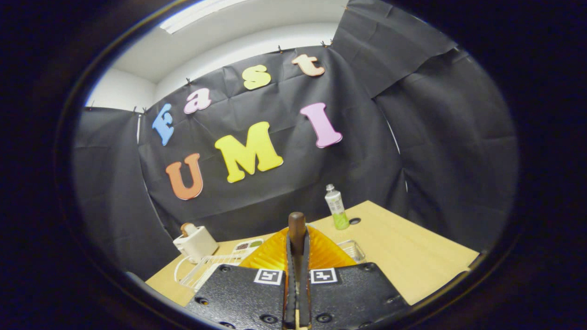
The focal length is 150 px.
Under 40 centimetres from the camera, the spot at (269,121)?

no

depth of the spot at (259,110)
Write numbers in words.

eighty-five centimetres

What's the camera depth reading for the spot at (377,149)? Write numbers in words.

eighty-four centimetres

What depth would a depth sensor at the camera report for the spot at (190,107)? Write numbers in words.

seventy-nine centimetres

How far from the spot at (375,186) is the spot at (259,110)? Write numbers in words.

eighty-nine centimetres

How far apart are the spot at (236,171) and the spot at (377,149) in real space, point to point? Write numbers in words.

eighty-seven centimetres

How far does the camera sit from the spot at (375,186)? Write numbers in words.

eighty-three centimetres

